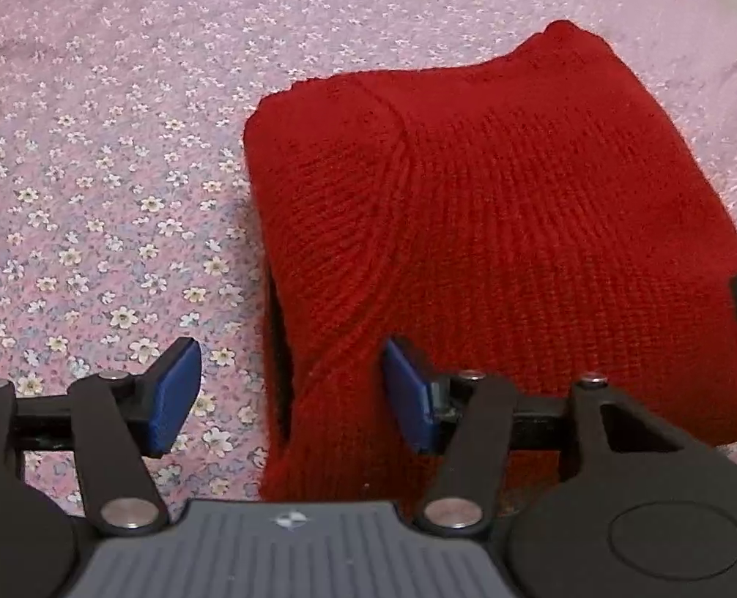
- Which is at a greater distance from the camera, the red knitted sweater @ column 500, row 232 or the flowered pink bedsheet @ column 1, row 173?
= flowered pink bedsheet
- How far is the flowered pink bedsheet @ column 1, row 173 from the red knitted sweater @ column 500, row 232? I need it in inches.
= 10.3
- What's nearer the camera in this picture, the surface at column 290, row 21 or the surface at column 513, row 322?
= surface at column 513, row 322
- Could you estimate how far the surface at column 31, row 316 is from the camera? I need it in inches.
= 8.1
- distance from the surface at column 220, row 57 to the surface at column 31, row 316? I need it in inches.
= 9.3
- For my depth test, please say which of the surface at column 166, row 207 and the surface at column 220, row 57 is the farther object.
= surface at column 220, row 57
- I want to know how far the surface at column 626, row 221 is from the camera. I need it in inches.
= 7.0
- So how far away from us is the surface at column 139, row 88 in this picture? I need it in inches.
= 12.4
